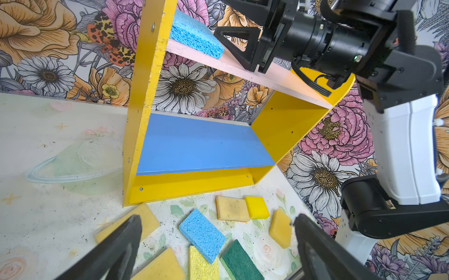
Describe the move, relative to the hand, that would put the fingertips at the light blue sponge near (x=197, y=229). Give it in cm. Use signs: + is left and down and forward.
(+5.7, +32.8, +22.2)
